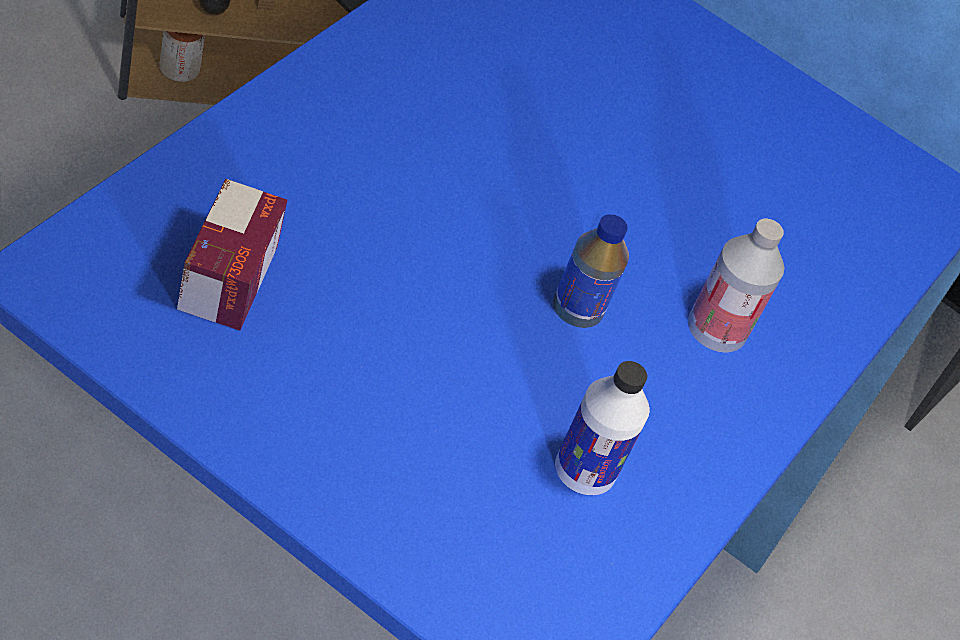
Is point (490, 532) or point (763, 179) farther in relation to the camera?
point (763, 179)

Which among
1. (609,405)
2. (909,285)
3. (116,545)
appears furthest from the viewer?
(116,545)

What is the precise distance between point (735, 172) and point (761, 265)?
310mm

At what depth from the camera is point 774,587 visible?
9.412 ft

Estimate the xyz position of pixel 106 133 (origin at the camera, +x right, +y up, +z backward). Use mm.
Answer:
(-676, 338, -3163)

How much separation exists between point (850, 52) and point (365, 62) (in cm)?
62.0

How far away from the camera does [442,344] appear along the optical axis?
1.842m

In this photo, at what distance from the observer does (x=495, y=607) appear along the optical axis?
1.653 meters

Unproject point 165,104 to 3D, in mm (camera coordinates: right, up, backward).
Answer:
(-584, 400, -3243)

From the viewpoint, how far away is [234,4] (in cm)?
319.7

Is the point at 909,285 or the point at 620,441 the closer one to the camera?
the point at 620,441

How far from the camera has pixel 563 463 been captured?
5.752 ft

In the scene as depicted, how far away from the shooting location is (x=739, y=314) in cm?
187.9

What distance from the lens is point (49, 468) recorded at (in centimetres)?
269.3

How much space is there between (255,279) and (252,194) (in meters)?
0.098

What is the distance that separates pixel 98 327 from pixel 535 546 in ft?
1.602

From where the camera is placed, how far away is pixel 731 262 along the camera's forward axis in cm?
184.6
